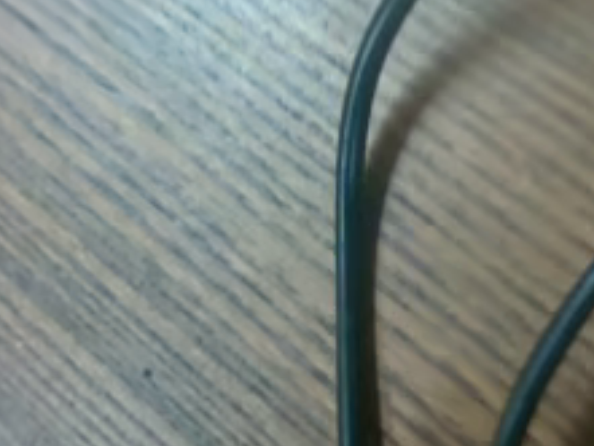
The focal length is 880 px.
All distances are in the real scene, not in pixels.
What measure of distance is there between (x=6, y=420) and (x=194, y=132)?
4.8 cm

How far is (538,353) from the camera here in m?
0.104

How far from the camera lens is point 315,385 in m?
0.116

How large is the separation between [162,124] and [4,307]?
0.114 ft

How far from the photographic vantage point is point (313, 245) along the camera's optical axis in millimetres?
117

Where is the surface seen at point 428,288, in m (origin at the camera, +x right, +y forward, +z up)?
(0.017, 0.110, -0.008)

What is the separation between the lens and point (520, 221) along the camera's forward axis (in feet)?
0.348

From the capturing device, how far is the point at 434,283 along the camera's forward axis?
110mm

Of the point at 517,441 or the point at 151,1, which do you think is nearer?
the point at 517,441

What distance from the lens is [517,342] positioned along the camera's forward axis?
105mm

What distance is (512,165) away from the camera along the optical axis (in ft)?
0.351

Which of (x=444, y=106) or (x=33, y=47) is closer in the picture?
(x=444, y=106)

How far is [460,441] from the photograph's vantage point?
0.108 m

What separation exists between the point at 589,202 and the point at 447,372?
0.028 m

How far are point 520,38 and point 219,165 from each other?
0.144 ft

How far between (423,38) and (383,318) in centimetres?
3.7

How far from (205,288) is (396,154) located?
0.032 m

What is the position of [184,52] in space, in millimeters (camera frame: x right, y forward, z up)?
(-15, 126, 24)

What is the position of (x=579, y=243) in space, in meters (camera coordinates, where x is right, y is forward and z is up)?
(0.035, 0.103, -0.003)

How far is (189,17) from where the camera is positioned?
0.413ft

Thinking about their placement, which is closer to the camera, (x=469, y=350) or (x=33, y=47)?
(x=469, y=350)
